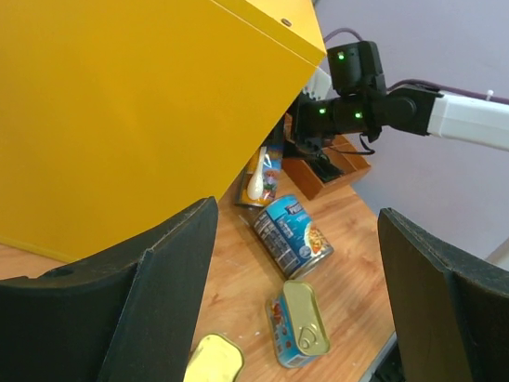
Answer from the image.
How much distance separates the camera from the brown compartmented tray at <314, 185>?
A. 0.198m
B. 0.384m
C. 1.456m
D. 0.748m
D

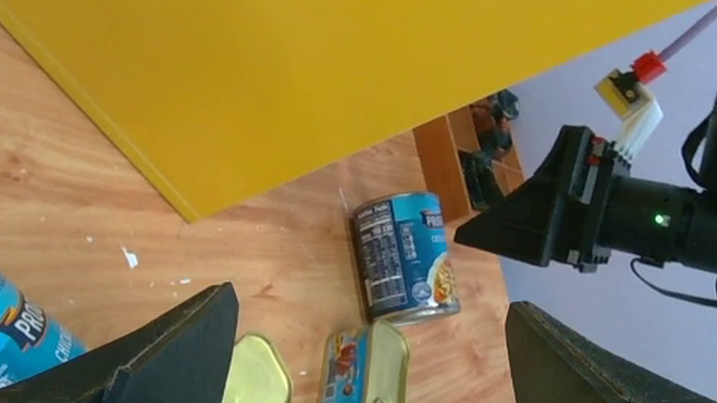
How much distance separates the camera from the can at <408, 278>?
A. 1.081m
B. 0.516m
B

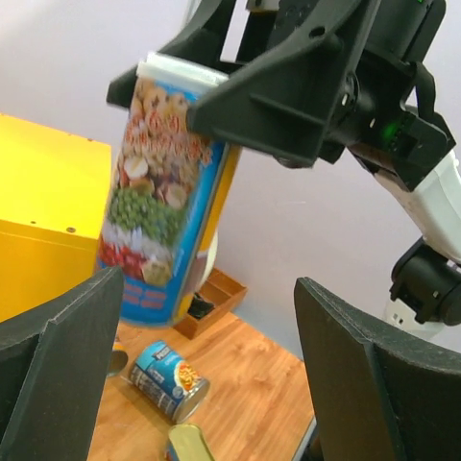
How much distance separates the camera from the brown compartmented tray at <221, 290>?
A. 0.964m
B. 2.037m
A

